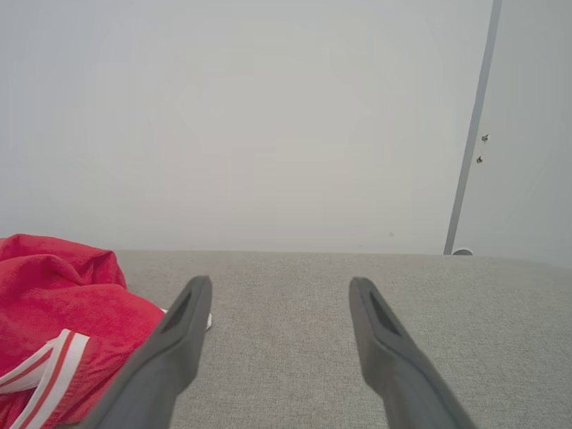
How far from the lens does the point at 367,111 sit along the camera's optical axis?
22.48 inches

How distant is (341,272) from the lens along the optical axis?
421 millimetres

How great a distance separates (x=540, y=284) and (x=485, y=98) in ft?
1.055

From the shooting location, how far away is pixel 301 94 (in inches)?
22.24

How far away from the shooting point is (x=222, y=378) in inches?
10.57

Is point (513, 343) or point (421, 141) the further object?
point (421, 141)

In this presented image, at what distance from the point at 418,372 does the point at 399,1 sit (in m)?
0.570

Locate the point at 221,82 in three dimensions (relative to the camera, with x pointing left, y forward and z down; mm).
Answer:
(102, 559, -210)

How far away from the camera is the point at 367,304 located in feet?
0.306

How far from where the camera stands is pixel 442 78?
0.549 meters

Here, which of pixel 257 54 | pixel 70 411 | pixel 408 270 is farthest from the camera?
pixel 257 54

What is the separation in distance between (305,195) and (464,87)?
0.300 m

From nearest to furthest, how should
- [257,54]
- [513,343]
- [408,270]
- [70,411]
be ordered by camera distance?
1. [70,411]
2. [513,343]
3. [408,270]
4. [257,54]

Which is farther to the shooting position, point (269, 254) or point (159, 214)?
point (159, 214)

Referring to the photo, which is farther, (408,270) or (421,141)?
(421,141)

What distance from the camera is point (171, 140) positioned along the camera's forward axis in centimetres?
59.6

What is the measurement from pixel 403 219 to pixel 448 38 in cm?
29.1

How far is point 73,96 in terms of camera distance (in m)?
0.570

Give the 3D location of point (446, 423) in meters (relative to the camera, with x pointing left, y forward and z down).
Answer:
(-0.029, 0.063, 0.038)

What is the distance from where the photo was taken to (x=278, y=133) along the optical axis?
0.588 meters

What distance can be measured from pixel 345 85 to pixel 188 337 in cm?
53.9

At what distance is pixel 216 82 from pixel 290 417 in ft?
1.605

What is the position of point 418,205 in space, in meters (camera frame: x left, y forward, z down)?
(-0.232, 0.621, -0.015)
